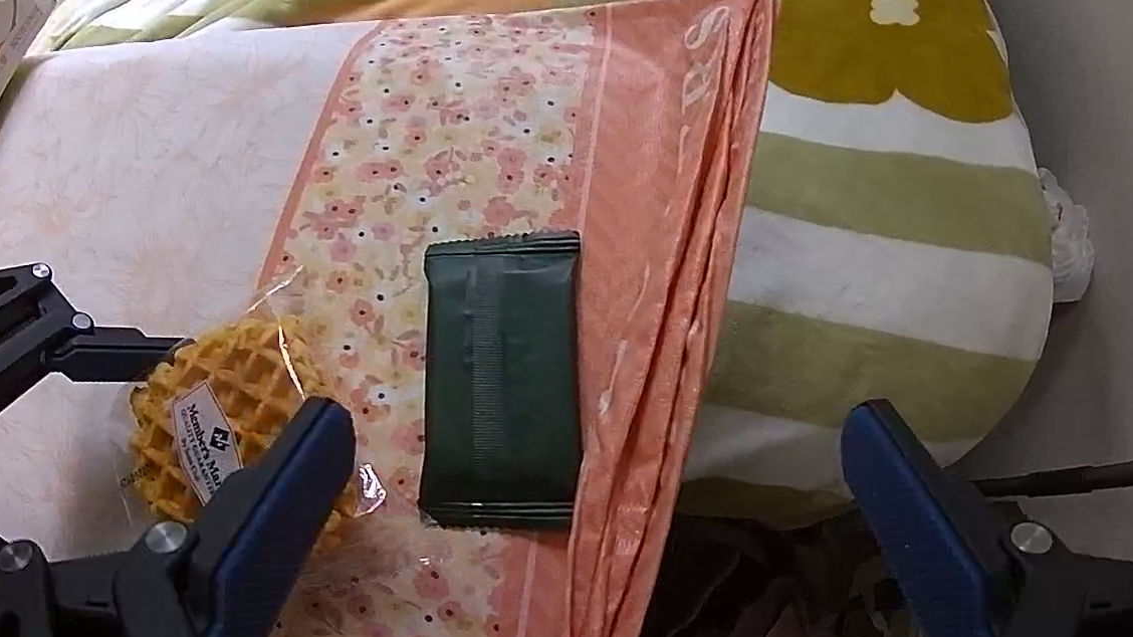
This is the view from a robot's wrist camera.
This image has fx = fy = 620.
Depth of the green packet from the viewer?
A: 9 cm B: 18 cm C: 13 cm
B
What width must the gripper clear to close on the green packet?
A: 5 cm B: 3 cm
A
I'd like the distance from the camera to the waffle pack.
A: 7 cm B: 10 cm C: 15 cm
C
